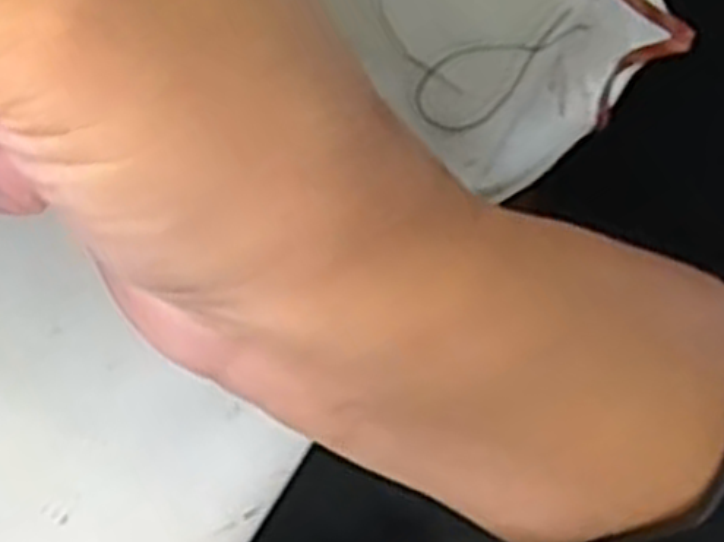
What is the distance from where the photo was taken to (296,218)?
176mm

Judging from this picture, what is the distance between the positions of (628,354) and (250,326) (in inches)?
2.59

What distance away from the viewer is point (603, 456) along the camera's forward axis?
0.708ft

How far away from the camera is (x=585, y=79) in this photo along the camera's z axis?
0.399m

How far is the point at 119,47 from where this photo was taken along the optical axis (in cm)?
15.8

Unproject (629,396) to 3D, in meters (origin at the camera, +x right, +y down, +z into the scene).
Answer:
(0.045, 0.021, 0.208)

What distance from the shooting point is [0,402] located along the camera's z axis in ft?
0.966

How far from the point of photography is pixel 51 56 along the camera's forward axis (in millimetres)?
155

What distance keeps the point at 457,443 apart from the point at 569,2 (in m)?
0.180

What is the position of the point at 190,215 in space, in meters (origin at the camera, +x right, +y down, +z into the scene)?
(-0.026, -0.008, 0.169)

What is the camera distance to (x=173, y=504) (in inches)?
11.83

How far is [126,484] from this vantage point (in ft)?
0.984

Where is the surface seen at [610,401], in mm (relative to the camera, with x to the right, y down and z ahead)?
(42, 22, 208)

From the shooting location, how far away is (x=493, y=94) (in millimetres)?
335
